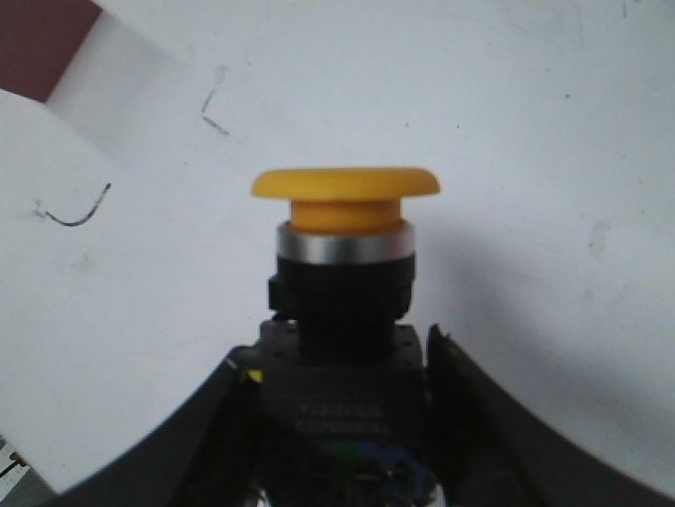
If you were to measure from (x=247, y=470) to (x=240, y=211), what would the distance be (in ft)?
0.593

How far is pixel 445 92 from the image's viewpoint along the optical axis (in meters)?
0.220

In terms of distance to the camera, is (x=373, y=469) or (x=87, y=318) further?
(x=87, y=318)

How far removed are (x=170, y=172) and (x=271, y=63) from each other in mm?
71

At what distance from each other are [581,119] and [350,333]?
160 mm

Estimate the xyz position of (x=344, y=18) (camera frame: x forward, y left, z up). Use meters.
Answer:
(0.233, -0.005, 0.099)

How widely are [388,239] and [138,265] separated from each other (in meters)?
0.193

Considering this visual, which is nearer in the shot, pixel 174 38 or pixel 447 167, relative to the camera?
pixel 447 167

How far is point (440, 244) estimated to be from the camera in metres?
0.220

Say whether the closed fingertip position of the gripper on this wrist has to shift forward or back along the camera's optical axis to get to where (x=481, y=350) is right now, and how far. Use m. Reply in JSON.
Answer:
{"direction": "forward", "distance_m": 0.098}

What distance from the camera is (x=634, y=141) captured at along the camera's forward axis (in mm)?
201

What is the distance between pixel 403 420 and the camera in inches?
3.58

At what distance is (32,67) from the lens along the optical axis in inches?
9.71

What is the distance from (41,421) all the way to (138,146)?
0.148 metres

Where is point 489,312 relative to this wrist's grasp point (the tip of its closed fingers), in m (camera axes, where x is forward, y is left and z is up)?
(0.097, -0.061, 0.003)

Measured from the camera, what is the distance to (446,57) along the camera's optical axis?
221 millimetres

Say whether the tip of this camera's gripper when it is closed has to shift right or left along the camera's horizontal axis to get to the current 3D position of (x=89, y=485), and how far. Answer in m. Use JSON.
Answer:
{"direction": "left", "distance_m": 0.034}

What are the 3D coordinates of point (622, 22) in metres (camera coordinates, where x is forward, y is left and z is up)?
(0.204, -0.112, 0.085)

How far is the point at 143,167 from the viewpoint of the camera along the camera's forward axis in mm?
255

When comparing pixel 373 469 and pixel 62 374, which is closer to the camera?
pixel 373 469

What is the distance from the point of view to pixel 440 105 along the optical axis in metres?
0.220

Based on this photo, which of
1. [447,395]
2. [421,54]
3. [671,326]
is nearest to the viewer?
[447,395]

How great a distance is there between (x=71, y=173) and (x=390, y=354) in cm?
22.8

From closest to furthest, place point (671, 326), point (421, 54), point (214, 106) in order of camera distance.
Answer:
point (671, 326)
point (421, 54)
point (214, 106)

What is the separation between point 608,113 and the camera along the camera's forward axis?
20.4cm

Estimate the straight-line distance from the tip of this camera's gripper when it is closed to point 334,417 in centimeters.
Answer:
2.5

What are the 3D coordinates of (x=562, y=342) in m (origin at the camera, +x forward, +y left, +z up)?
(0.206, -0.090, -0.040)
